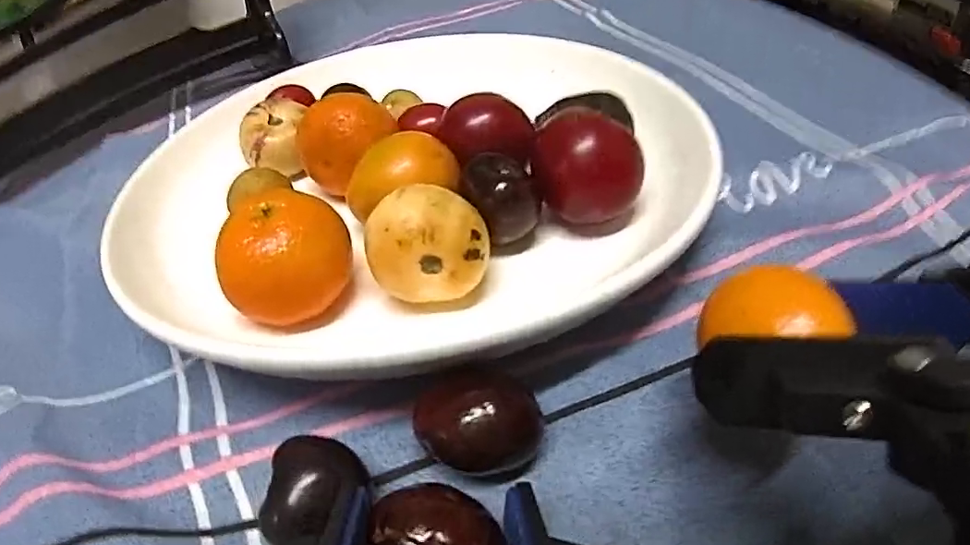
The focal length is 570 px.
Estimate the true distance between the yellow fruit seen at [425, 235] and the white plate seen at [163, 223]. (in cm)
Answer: About 13.8cm, straight-line.
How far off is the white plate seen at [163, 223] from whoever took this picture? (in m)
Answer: 0.228m.
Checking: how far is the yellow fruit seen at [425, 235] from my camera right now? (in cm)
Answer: Maybe 16.0cm.
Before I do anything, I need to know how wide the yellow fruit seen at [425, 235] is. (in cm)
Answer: Best guess: 3.7cm.
